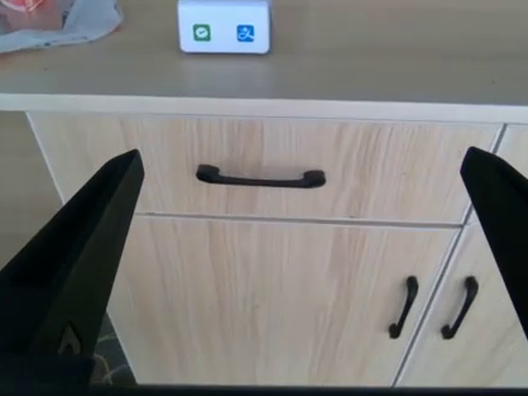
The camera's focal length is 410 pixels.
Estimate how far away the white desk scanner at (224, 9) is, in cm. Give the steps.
Physical size ≈ 9.0 cm
Edges: (178, 8), (269, 10)
Apparent size = √((269 - 178)² + (10 - 8)²) = 91 px
Depth = focal length · physical size / apparent size = 410 · 9.0 / 91 = 40.5 cm
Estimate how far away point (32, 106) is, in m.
0.373
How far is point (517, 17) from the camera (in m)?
0.553
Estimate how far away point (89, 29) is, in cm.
45.5
